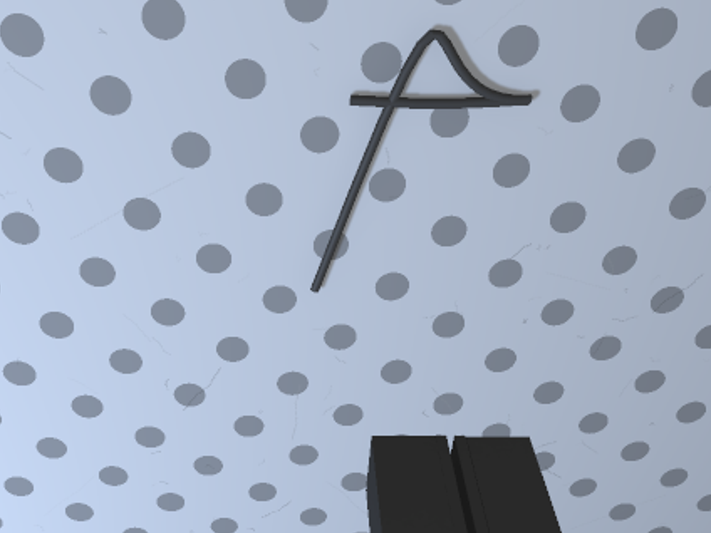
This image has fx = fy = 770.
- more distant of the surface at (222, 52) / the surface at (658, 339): the surface at (658, 339)
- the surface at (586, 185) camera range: 310 mm
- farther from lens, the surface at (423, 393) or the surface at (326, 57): the surface at (423, 393)
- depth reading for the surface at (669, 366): 369 mm
